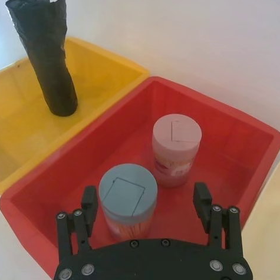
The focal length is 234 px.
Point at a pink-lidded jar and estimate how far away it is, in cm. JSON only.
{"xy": [176, 148], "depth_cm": 22.5}
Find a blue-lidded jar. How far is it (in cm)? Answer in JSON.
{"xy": [126, 197], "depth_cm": 19.1}
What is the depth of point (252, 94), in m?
0.333
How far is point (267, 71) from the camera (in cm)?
30.1
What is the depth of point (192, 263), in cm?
9.9
